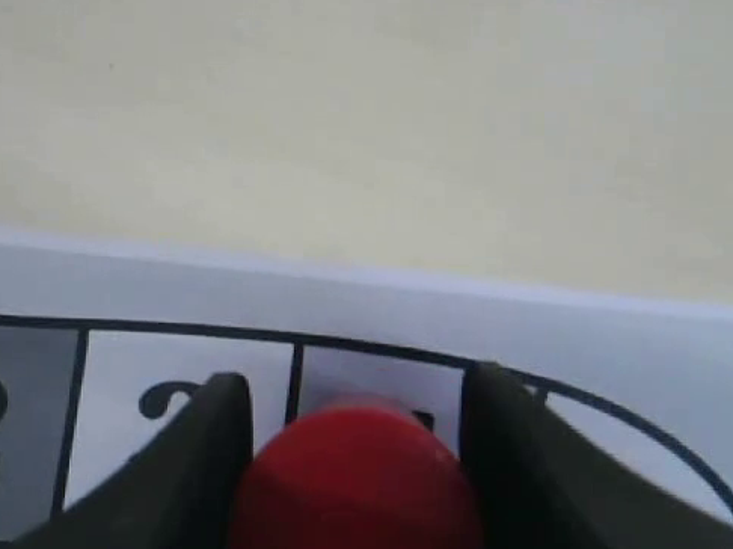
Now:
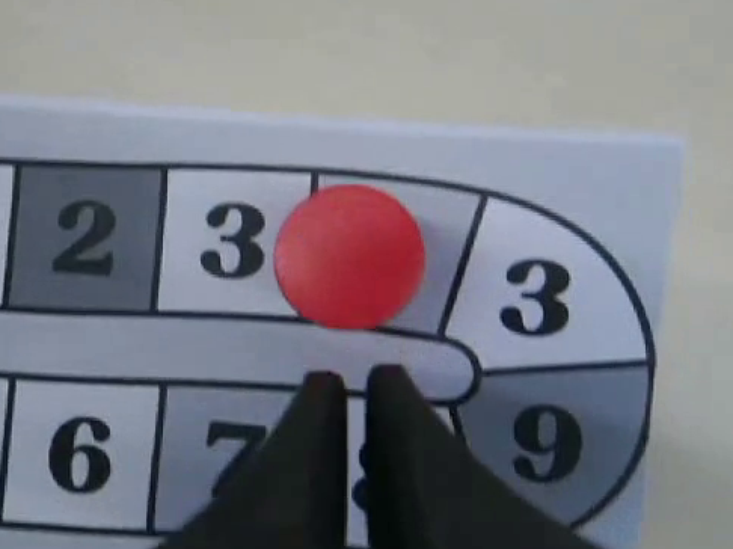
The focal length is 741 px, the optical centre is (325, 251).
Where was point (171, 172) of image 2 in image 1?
[93, 334]
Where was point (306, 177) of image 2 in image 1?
[287, 349]
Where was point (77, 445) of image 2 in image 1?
out of view
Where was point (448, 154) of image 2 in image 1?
[492, 324]
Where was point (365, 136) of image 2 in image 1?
[374, 293]
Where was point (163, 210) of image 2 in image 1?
[78, 390]
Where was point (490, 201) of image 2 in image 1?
[552, 396]
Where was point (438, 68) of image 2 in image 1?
[477, 203]
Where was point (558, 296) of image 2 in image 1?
hidden
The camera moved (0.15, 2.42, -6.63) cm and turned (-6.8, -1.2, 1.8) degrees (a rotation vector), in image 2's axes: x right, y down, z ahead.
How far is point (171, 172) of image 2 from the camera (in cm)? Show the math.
In image 1: (93, 334)
Lens distortion: small
Corrected for the turn = (93, 334) rotated by (6.8, 1.2, -1.8) degrees = (113, 252)
Disparity in y = 252 − 172 = 80 px
Pixels from centre = 252 − 251 = 1 px
Depth = (focal length × move down − pixels from centre × move ahead) / disparity = (741 × 2.42 − 1 × (-6.63)) / 80 = (1793.22 − (-6.63)) / 80 = 1799.85 / 80 = 22.5 cm
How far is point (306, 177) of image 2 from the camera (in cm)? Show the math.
In image 1: (287, 349)
Lens distortion: small
Corrected for the turn = (287, 349) rotated by (6.8, 1.2, -1.8) degrees = (305, 261)
Disparity in y = 261 − 177 = 84 px
Pixels from centre = 261 − 251 = 10 px
Depth = (focal length × move down − pixels from centre × move ahead) / disparity = (741 × 2.42 − 10 × (-6.63)) / 84 = (1793.22 − (-66.3)) / 84 = 1859.52 / 84 = 22.1 cm
